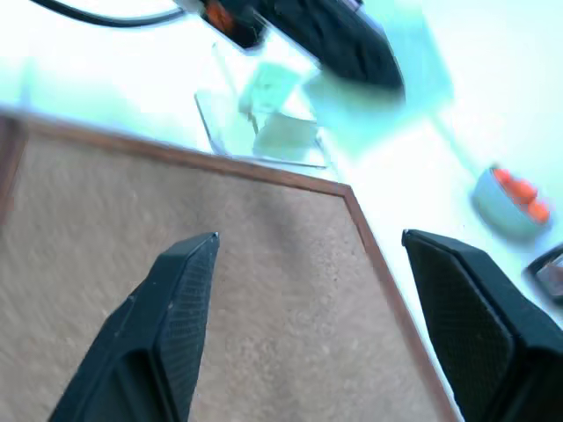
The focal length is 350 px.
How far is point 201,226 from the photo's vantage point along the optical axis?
23.0cm

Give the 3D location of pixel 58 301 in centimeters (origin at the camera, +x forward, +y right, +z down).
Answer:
(15.8, -10.1, 4.2)

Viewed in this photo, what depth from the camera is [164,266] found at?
0.07 meters

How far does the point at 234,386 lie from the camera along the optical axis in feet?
0.58

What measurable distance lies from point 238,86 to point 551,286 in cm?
47.3

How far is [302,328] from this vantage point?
0.722 feet

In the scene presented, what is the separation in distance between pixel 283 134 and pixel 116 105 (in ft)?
0.49

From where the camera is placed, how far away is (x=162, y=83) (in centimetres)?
34.0

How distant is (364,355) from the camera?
9.15 inches

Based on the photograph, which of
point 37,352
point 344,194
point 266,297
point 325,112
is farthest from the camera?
point 344,194

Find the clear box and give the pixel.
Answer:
(263, 122)

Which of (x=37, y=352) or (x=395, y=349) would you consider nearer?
(x=37, y=352)

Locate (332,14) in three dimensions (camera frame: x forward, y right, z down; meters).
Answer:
(0.150, 0.025, -0.086)

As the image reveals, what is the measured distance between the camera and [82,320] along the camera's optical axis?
0.16m

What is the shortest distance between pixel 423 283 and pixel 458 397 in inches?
1.12

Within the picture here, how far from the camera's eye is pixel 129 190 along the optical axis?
21.8 centimetres

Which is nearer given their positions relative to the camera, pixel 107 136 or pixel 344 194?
pixel 107 136

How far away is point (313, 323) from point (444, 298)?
15.7 cm
